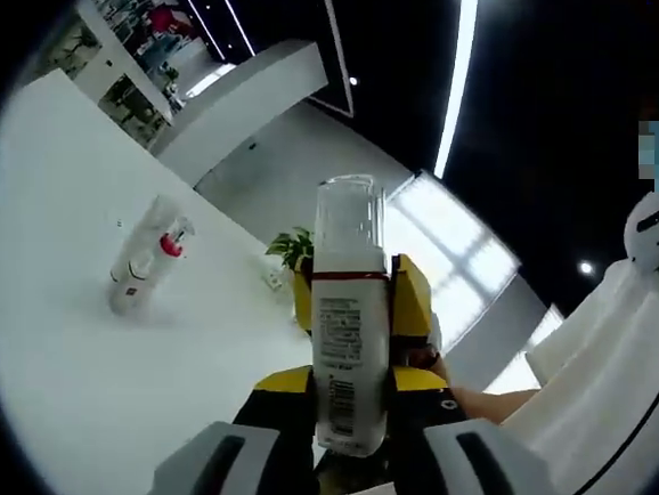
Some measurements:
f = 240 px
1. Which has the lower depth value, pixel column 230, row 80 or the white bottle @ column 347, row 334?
white bottle @ column 347, row 334
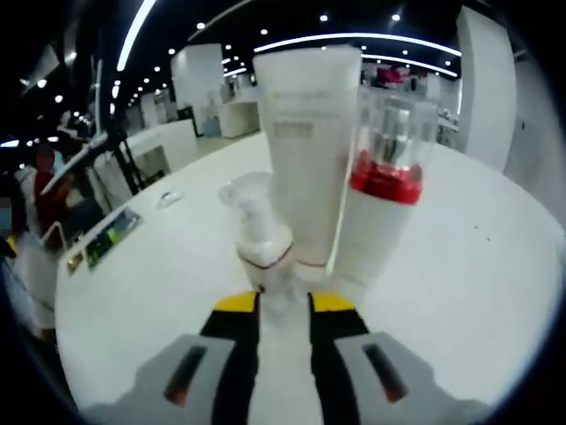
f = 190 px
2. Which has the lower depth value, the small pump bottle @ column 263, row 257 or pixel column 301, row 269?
small pump bottle @ column 263, row 257
